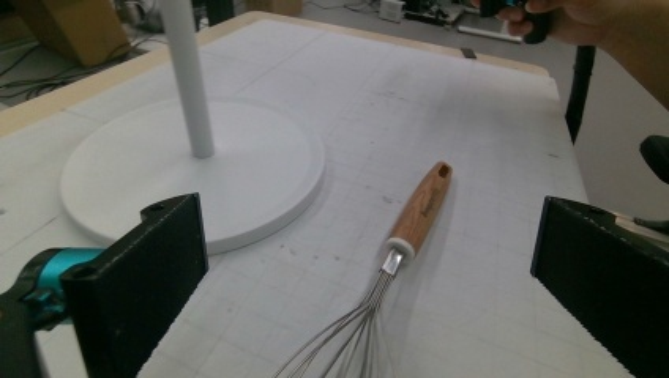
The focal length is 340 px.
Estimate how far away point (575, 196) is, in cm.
30.2
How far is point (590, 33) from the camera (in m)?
0.352
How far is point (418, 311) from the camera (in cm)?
20.7
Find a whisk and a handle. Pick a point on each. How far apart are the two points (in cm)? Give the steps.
Whisk: at (340, 353), depth: about 18.4 cm
Handle: at (414, 222), depth: about 23.0 cm
Offset across the image: about 8.3 cm
Depth offset = 23.0 - 18.4 = 4.6 cm
Straight-line distance = sqrt(offset across the image^2 + depth offset^2) = sqrt(8.3^2 + 4.6^2) = 9.5 cm
